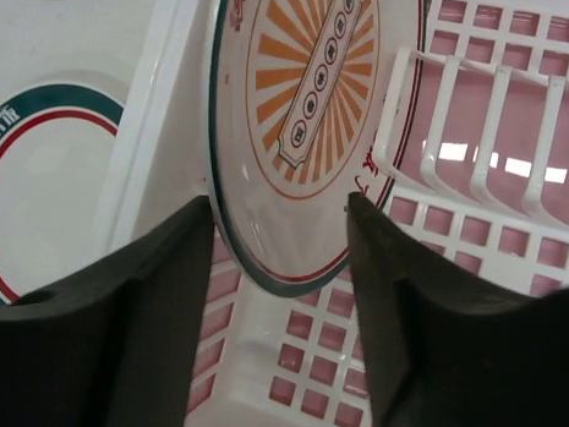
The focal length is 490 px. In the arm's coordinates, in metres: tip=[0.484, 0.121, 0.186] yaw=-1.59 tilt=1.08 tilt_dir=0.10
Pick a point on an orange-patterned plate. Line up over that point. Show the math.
Orange-patterned plate: at (312, 65)
Where the gripper would land: (312, 211)
Error right in the picture ≈ 0.005 m
Error up in the picture ≈ 0.055 m
Picture right, in the arm's axes = (cos(yaw), sin(yaw)) = (cos(-1.59), sin(-1.59)) = (-0.019, -1.000)
Picture up, in the arm's axes = (-sin(yaw), cos(yaw)) = (1.000, -0.019)
Move = error right · picture right + error up · picture up = 0.005 · (-0.019, -1.000) + 0.055 · (1.000, -0.019) = (0.055, -0.006) m
New position = tip + move = (0.484, 0.121) + (0.055, -0.006) = (0.539, 0.115) m
Distance to move = √(0.055² + (-0.006)²) = 0.055 m
Already lined up (within 0.02 m)? 0.055 ≥ 0.02, so no
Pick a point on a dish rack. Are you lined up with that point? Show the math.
Dish rack: at (540, 149)
Where the gripper would land: (312, 211)
Error right in the picture ≈ 0.106 m
Error up in the picture ≈ 0.033 m
Picture right, in the arm's axes = (cos(yaw), sin(yaw)) = (cos(-1.59), sin(-1.59)) = (-0.019, -1.000)
Picture up, in the arm's axes = (-sin(yaw), cos(yaw)) = (1.000, -0.019)
Move = error right · picture right + error up · picture up = 0.106 · (-0.019, -1.000) + 0.033 · (1.000, -0.019) = (0.031, -0.107) m
New position = tip + move = (0.484, 0.121) + (0.031, -0.107) = (0.515, 0.014) m
Distance to move = √(0.031² + (-0.107)²) = 0.111 m
Lined up (within 0.02 m)? 0.111 ≥ 0.02, so no
